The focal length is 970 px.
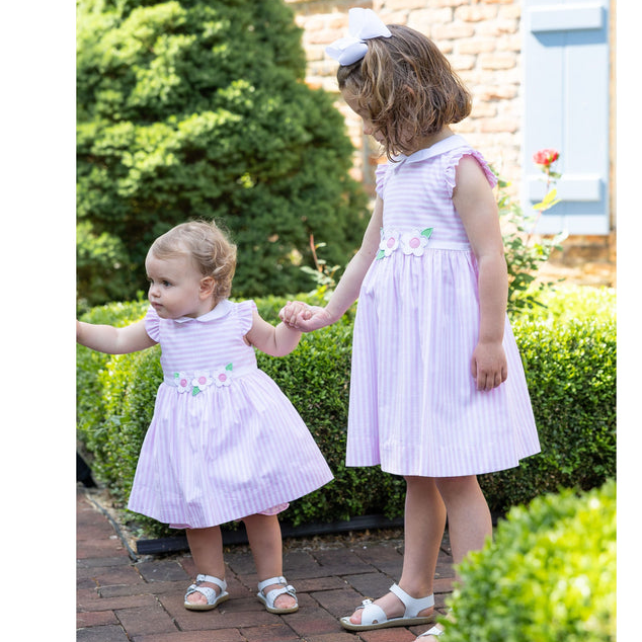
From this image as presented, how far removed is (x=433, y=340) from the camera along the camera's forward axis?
2.49 meters

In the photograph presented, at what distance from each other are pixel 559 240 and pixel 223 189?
2.18 meters

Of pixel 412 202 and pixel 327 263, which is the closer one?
pixel 412 202

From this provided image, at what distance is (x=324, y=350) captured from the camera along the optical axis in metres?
3.60

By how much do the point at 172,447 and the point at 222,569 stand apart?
16.6 inches

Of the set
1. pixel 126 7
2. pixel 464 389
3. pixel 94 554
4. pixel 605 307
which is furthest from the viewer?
pixel 126 7

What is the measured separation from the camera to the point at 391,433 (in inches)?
99.5

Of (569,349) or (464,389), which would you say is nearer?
(464,389)

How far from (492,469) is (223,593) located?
39.4 inches

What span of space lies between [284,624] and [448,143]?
1422mm

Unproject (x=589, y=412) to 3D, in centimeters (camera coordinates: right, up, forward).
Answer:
(105, -36, 378)

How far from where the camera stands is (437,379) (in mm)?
2478

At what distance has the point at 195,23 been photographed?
18.7ft

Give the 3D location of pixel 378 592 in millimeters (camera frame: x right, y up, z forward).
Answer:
(179, -847, 3040)

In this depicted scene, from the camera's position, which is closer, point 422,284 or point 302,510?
point 422,284

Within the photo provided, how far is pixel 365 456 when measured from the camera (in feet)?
8.68

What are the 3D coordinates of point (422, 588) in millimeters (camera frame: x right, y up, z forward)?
(286, -752, 2738)

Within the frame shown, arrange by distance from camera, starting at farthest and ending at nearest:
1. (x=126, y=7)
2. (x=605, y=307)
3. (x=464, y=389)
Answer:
(x=126, y=7), (x=605, y=307), (x=464, y=389)

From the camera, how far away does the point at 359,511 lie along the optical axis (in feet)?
11.9

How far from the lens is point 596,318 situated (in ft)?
13.0

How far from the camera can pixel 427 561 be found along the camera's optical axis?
107 inches

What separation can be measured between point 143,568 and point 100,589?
0.79 ft

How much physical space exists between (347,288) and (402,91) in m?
0.61
